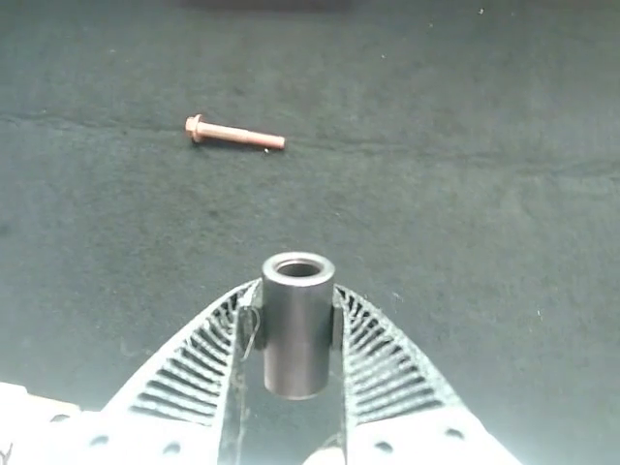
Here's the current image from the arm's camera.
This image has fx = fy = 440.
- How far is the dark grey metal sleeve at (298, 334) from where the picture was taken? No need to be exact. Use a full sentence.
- The z-distance from the camera to the dark grey metal sleeve at (298, 334) is 12 cm.
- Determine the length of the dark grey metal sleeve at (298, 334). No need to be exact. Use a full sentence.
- The longest visible dimension of the dark grey metal sleeve at (298, 334) is 4 cm.
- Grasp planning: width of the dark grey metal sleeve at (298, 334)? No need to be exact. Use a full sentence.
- Measured across, the dark grey metal sleeve at (298, 334) comes to 2 cm.
